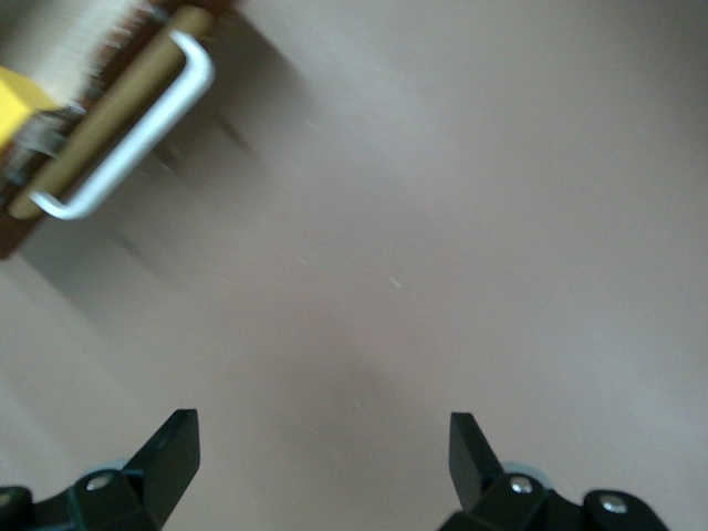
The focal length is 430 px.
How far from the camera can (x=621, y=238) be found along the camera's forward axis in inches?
17.89

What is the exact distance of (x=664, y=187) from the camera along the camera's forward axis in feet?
1.467

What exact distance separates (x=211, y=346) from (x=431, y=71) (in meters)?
0.381

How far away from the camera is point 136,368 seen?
0.488 meters

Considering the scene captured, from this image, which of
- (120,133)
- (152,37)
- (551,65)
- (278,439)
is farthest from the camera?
(278,439)

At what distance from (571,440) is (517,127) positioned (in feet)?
1.159

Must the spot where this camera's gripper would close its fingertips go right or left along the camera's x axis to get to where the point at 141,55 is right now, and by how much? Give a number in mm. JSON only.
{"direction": "left", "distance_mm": 142}

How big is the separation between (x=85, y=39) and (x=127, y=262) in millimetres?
227

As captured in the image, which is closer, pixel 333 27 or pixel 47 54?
pixel 47 54

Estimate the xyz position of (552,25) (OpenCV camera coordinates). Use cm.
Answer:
(19.9, -24.6, 43.2)

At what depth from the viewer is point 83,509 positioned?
0.097m

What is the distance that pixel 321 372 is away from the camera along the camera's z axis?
481 mm

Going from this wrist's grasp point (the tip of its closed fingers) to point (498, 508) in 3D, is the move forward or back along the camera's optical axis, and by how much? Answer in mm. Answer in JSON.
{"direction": "back", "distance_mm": 67}

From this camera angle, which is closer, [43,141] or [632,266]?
[43,141]

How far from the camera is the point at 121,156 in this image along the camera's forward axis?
0.322m

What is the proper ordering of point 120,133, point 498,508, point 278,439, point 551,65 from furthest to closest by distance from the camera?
point 278,439 > point 551,65 > point 120,133 > point 498,508

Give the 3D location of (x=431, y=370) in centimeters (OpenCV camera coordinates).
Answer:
(8.4, 11.5, 47.7)

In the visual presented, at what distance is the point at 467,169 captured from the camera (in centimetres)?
45.1

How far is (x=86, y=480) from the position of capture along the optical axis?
0.345ft

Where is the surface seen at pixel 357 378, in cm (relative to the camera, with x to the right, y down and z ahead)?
(0.1, 12.5, 48.1)

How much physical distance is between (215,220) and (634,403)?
507 mm

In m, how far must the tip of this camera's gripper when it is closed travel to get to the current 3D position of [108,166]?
0.273

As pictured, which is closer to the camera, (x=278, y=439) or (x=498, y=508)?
(x=498, y=508)

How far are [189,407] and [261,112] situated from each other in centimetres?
34.1

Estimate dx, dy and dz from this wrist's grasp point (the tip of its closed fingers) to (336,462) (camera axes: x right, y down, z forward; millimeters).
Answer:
(-12, 167, 330)

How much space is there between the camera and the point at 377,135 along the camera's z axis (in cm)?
45.0

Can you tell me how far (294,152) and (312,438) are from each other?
0.322 m
